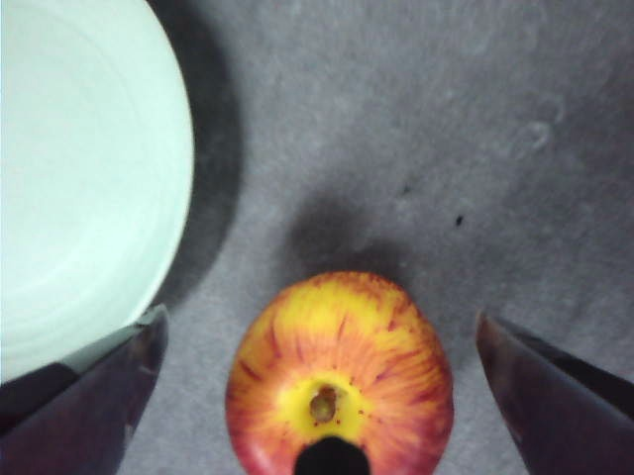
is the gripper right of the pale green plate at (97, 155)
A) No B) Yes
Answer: B
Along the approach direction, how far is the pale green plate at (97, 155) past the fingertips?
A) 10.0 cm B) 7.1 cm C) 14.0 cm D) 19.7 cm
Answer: B
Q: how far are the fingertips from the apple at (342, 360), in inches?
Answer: 0.6 in
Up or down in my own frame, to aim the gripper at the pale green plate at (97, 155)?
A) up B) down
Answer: A
